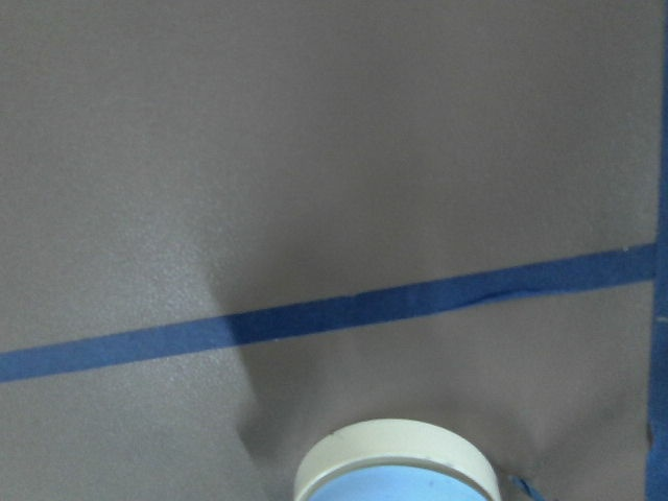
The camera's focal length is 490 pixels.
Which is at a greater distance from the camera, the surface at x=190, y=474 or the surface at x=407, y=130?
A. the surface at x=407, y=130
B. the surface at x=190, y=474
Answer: B
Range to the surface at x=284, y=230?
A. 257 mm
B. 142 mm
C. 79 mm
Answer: B
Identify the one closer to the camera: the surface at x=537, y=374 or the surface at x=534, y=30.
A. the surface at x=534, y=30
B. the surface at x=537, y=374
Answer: A
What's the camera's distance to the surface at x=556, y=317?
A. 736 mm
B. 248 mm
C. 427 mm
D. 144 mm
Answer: D
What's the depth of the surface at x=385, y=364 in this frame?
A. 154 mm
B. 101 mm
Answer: A
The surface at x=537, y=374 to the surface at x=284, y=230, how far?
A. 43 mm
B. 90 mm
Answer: B
